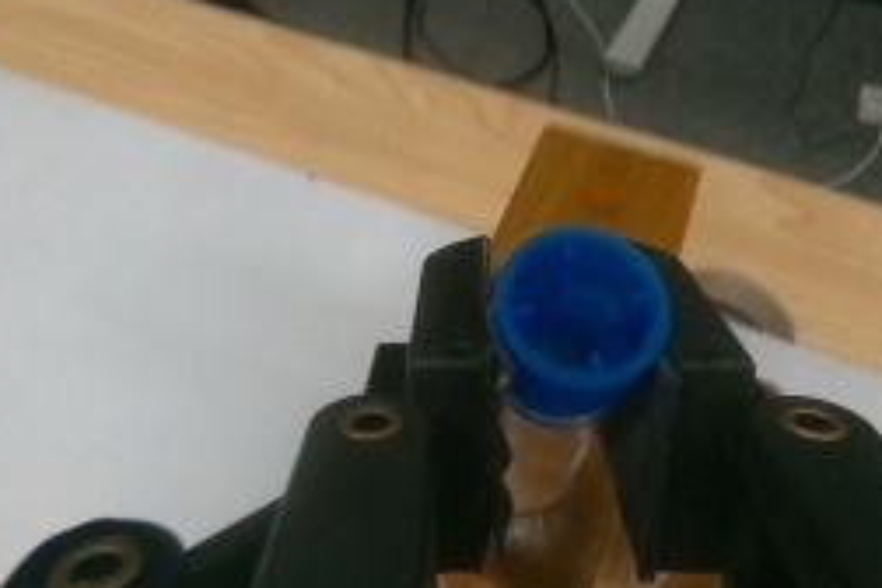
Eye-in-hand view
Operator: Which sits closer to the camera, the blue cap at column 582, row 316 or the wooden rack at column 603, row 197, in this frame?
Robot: the blue cap
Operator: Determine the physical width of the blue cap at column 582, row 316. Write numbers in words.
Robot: two centimetres
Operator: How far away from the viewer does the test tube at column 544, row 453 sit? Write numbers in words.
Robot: nine centimetres
